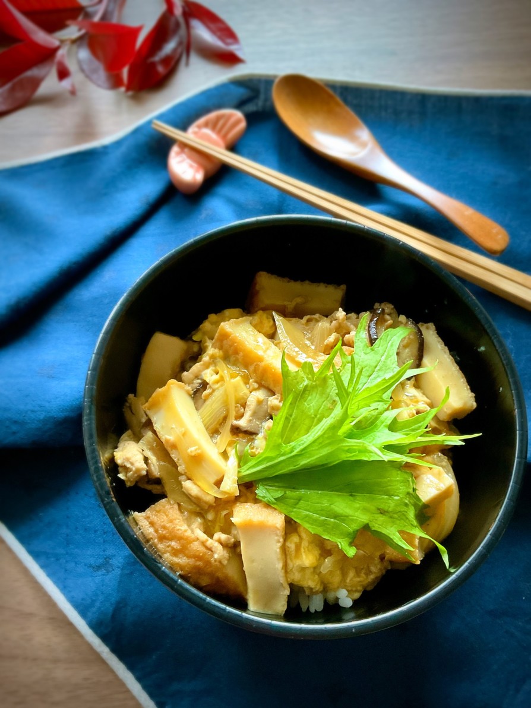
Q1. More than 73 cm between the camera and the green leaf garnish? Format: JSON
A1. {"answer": false}

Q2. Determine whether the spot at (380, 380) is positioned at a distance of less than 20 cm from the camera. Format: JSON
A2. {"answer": false}

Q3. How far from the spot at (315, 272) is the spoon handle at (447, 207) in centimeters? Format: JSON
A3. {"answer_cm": 6.4}

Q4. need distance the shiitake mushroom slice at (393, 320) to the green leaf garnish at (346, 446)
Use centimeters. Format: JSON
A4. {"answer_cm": 6.0}

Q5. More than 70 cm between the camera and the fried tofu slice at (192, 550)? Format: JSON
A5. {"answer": false}

